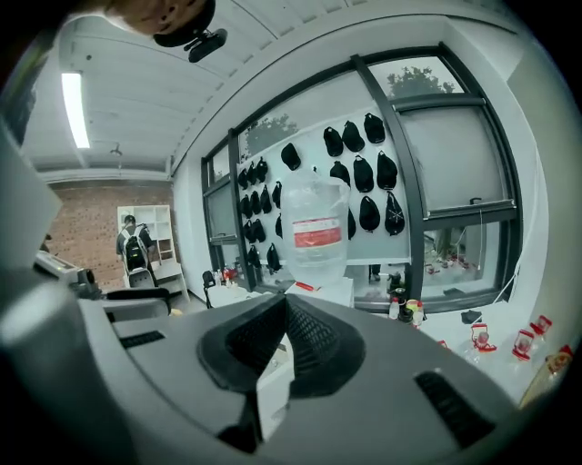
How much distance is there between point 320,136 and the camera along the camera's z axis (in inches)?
40.58

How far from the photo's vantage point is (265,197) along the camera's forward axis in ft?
4.573

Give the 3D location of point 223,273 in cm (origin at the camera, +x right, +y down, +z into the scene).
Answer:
(-106.8, 71.6, 200.5)

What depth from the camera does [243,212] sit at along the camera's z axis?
1.564 m

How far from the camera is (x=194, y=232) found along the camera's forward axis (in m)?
1.940

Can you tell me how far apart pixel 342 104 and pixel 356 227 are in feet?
3.451

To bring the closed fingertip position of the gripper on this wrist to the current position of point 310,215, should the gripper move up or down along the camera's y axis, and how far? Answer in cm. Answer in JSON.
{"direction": "up", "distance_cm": 10.1}

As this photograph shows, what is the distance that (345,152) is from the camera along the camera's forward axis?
3.108ft

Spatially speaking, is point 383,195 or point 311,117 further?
point 311,117

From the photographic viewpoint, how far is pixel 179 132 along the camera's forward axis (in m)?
1.580

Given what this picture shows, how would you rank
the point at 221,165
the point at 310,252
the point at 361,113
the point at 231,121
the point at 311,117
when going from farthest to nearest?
the point at 221,165 → the point at 231,121 → the point at 311,117 → the point at 361,113 → the point at 310,252

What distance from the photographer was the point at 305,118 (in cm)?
108.9

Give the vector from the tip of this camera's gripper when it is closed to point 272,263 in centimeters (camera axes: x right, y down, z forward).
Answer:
(-17.9, 30.9, 128.5)

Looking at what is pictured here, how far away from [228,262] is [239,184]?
1251mm

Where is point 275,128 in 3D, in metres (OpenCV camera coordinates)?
(-0.164, -1.089, 1.287)

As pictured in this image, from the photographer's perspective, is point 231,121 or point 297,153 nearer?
point 297,153

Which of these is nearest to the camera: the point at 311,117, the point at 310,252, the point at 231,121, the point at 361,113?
the point at 310,252

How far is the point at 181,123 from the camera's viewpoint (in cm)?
142.4

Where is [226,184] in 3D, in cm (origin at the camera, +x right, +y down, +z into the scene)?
(-85.8, -59.9, 171.7)

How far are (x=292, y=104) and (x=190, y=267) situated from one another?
293.5 centimetres

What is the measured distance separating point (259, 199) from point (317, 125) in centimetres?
92.4

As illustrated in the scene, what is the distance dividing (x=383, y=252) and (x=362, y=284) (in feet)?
1.144

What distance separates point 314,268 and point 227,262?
1.968 metres

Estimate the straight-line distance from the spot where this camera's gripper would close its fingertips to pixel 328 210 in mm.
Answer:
429

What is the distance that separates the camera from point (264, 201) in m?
1.394

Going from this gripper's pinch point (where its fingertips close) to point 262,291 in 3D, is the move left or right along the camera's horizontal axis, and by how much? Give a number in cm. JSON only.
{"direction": "left", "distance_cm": 32.5}

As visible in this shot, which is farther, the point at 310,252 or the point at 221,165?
the point at 221,165
